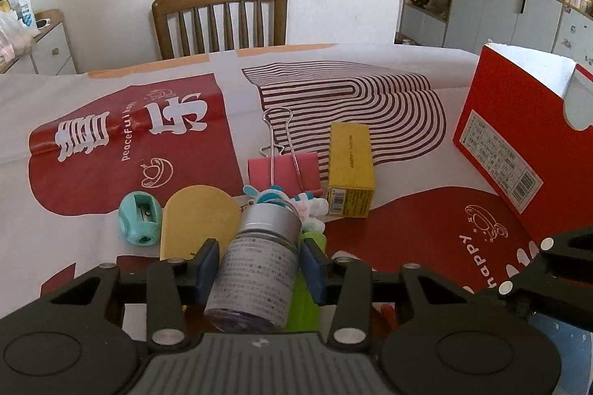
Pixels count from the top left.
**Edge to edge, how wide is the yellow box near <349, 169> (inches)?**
Looks like 1.2 in.

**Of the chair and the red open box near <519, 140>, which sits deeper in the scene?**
The chair, it's more distant.

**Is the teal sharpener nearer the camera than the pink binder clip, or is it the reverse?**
The teal sharpener, it seems.

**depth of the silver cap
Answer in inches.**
Somewhere near 6.4 in.

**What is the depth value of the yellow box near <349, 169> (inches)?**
Approximately 7.9 in.

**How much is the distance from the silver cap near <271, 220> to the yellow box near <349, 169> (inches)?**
2.8 in or so.

